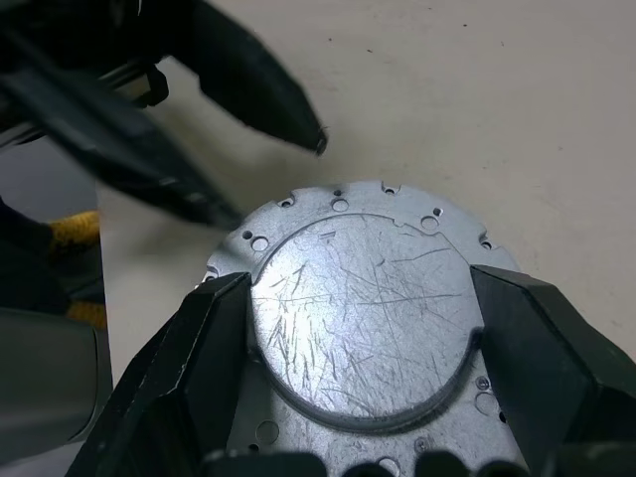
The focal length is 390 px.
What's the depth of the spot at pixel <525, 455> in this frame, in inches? Looks like 3.1 in.
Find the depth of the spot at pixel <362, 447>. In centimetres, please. Looks like 8.4 cm.
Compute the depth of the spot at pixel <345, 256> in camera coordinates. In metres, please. Around 0.105 m.
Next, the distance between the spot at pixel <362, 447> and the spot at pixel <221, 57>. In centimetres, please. Close to 11.9 cm.
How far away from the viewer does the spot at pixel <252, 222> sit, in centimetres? 11.3 cm from the camera.
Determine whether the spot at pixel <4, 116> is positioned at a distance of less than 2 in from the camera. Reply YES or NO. NO
